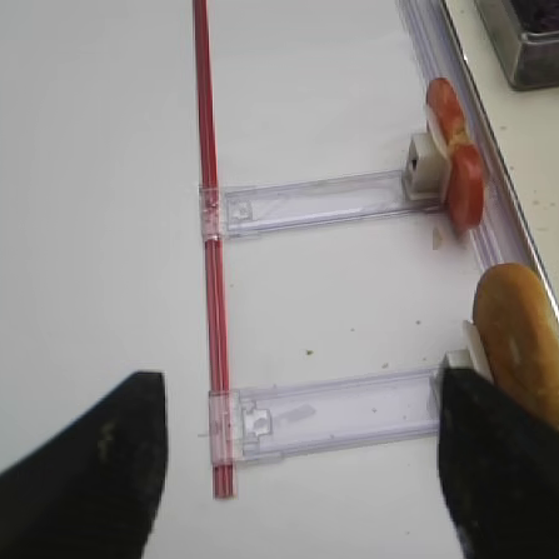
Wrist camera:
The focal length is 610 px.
Input: Should the hand be moved left or right to match up with the round red tomato slice seen at 440,96?
1) right
2) left
Output: 1)
Input: if the hand moves 20 inches straight ahead, does it still fall short of the round red tomato slice seen at 440,96
1) Yes
2) No
Output: 2)
Input: tell me up or down in the wrist image to point at the round red tomato slice seen at 440,96
1) up
2) down
Output: 1)
